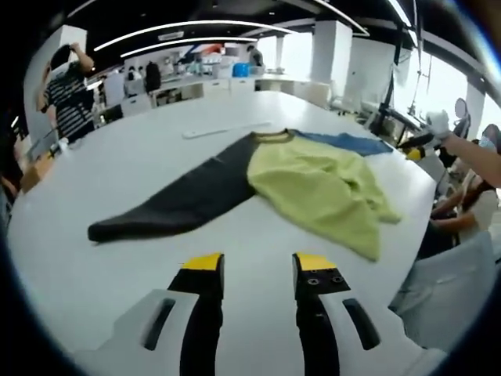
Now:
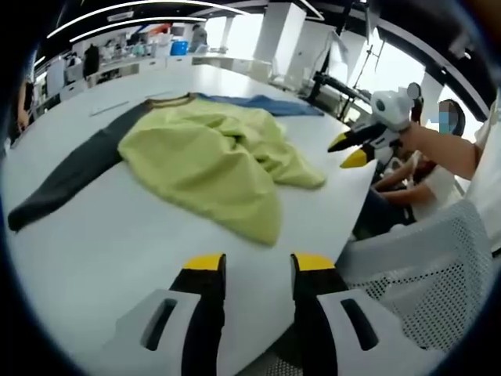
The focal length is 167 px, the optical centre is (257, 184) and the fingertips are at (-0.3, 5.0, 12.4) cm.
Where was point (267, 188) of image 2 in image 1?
[375, 224]
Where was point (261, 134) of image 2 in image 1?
[362, 179]
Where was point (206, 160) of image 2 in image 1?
[337, 203]
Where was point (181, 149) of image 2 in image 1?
[312, 191]
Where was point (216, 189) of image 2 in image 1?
[347, 225]
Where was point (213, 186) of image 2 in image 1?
[344, 223]
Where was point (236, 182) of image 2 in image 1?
[359, 220]
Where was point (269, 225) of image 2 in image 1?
[375, 249]
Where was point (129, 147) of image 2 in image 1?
[264, 184]
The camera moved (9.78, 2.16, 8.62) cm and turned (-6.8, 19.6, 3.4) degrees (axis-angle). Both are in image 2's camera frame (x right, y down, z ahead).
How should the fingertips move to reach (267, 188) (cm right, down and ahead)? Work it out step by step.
Match in image 1: (375, 224)
Lens distortion: too large to triangulate
Estimated depth ≈ 18.0 cm
Right of the camera = (x - centre x) · depth / focal length = (267 - 257) · 18.0 / 167 = 1.1 cm
Down from the camera = (y - centre y) · depth / focal length = (188 - 184) · 18.0 / 167 = 0.4 cm
Offset = (right, down, depth) - fingertips = (1.1, 0.4, 18.0) - (-0.3, 5.0, 12.4) = (1.4, -4.6, 5.6) cm
Between the fingers? no
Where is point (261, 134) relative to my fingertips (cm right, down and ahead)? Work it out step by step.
Match in image 1: (362, 179)
Lens distortion: too large to triangulate
Estimated depth ≈ 26.0 cm
Right of the camera ≈ 0.6 cm
Down from the camera ≈ -8.1 cm
Offset = (right, down, depth) - fingertips = (0.6, -8.1, 26.0) - (-0.3, 5.0, 12.4) = (0.9, -13.1, 13.6) cm
Between the fingers? no
